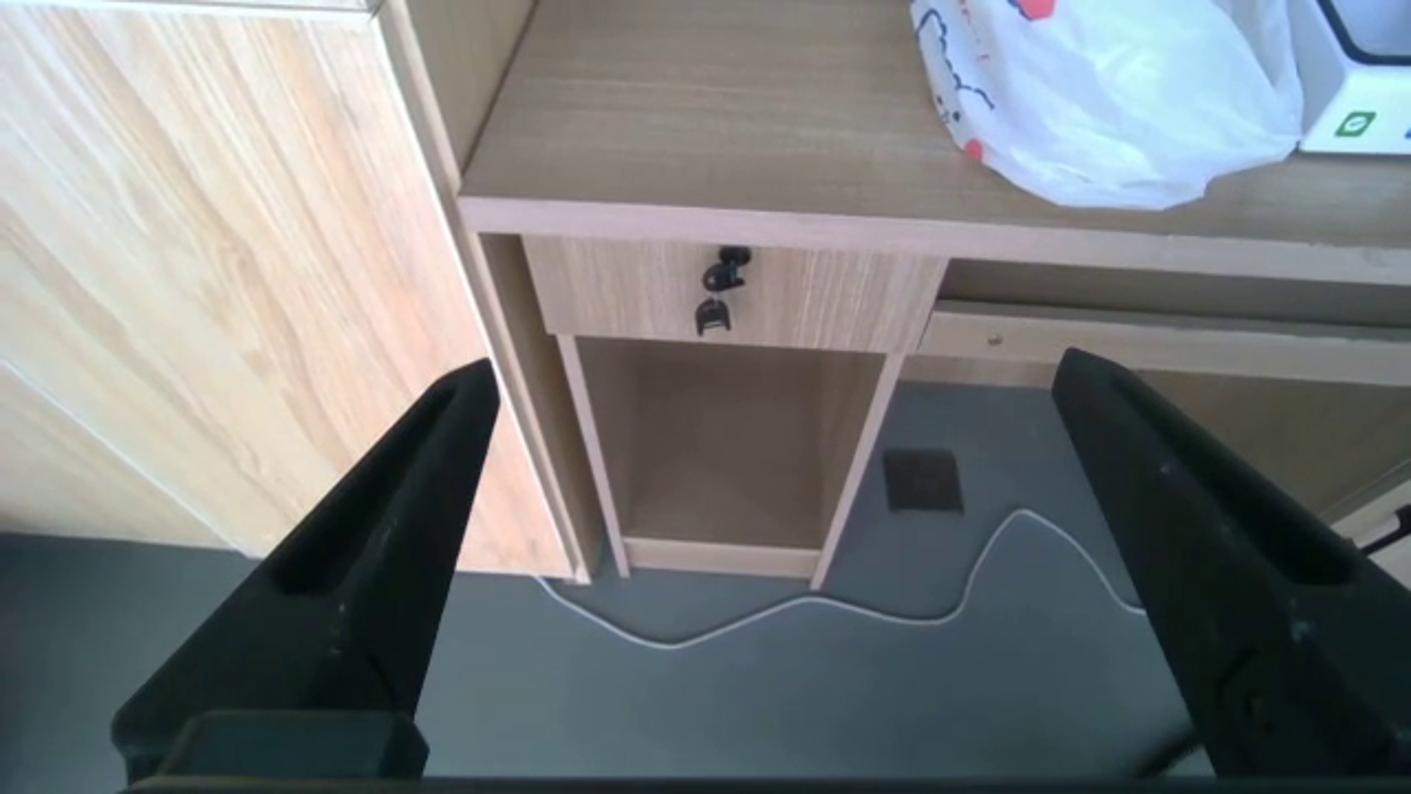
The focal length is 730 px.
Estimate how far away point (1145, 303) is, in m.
0.51
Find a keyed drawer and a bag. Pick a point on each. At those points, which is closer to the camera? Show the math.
Keyed drawer: at (821, 298), depth ≈ 50.2 cm
Bag: at (1114, 98), depth ≈ 36.7 cm
Depths: 36.7 < 50.2
Closer to the camera: bag
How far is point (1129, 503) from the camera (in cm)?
11.4
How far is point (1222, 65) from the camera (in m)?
0.35
